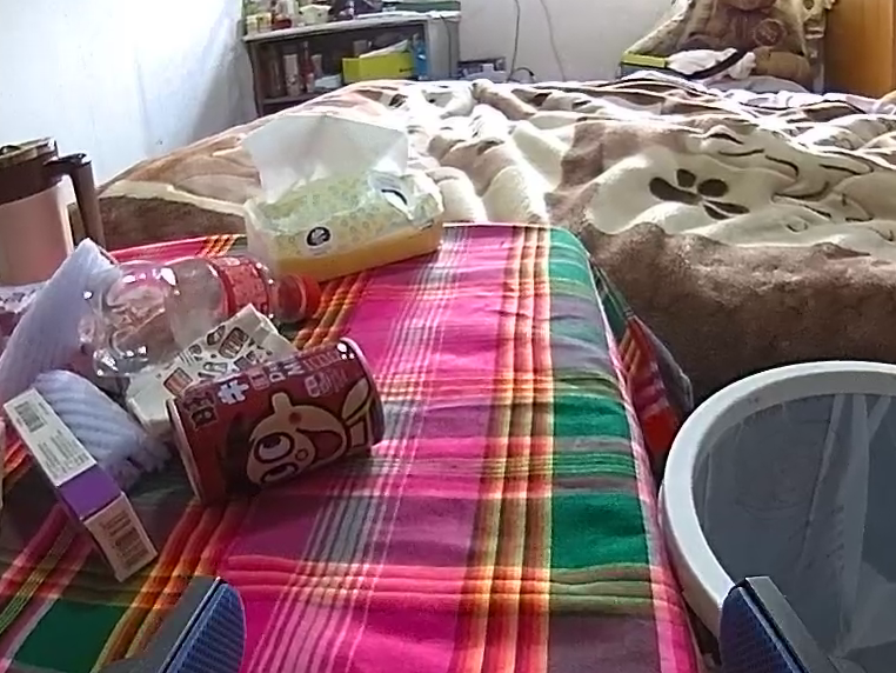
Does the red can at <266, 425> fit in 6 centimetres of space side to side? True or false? true
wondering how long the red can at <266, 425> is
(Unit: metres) 0.086 metres
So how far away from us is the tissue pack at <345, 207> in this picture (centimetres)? 50.1 centimetres
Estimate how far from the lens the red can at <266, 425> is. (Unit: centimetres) 28.2 centimetres
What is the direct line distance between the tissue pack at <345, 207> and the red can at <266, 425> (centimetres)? 26.5 centimetres
